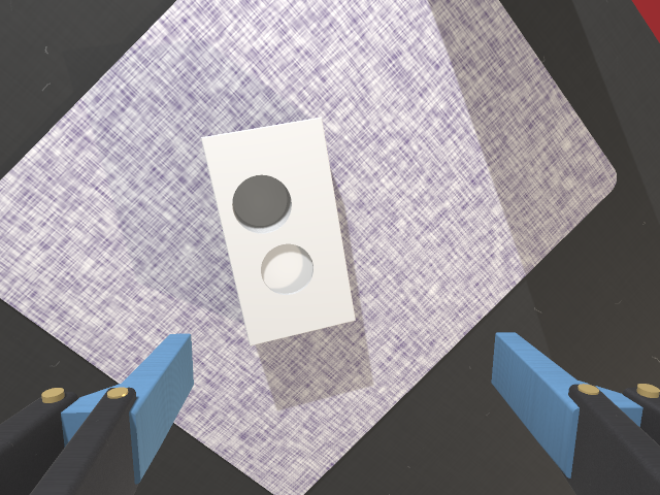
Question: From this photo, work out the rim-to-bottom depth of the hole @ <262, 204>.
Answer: 0.028 m.

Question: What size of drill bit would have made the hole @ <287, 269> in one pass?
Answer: 0.034 m.

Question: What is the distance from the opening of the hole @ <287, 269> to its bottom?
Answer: 0.003 m.

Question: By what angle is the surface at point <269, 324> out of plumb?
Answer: 90 deg.

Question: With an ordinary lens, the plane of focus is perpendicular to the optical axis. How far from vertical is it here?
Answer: 73 deg.

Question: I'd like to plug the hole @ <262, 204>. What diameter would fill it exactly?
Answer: 0.036 m.

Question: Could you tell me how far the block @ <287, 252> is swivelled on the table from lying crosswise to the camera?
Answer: 80 deg.

